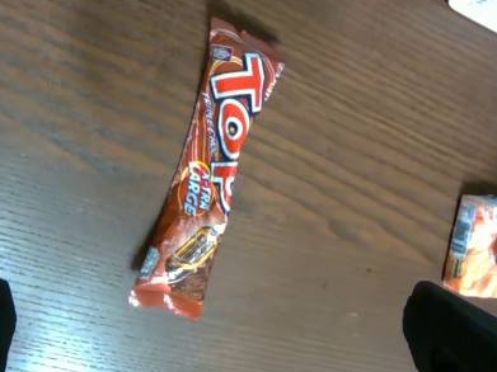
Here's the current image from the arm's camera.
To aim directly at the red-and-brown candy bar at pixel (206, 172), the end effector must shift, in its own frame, down.
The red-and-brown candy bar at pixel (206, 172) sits 240 mm from the camera.
